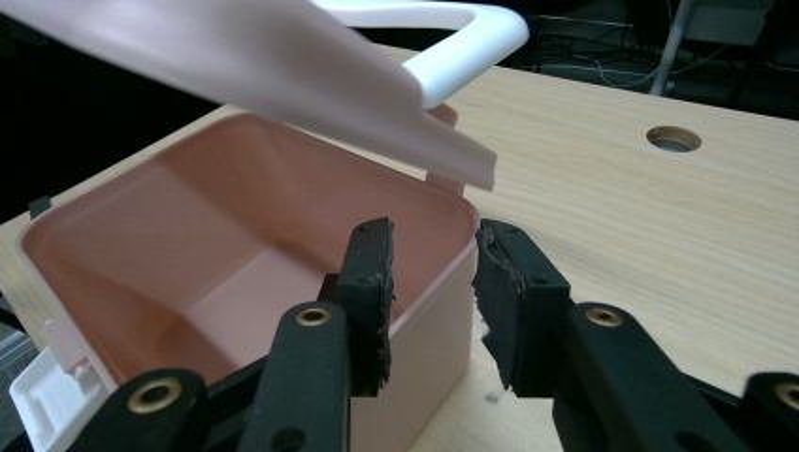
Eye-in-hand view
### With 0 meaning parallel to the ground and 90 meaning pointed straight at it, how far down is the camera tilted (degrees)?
44°

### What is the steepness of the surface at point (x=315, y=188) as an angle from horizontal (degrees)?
89°

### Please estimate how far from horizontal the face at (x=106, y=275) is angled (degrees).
89°

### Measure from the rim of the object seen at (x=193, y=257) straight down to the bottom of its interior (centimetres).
12 centimeters

